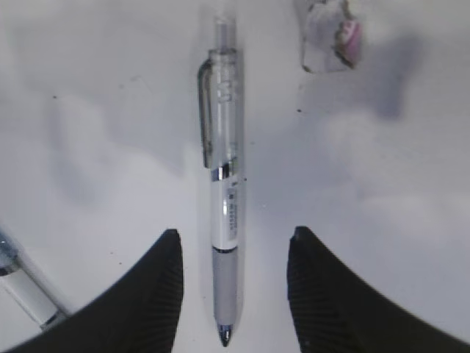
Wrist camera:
Would the hand remain short of the white-and-grey pen near 224,184 following a 0.7 inches forward move along its axis? Return a boolean.

True

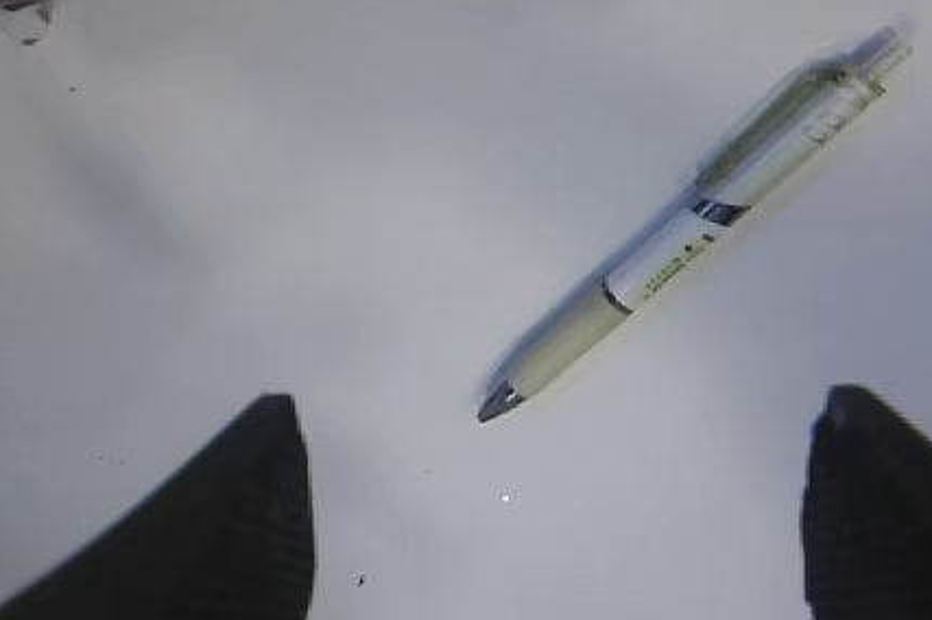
Would the hand remain short of the pen near 697,221 following a 10 inches forward move along its axis? Return a boolean.

False

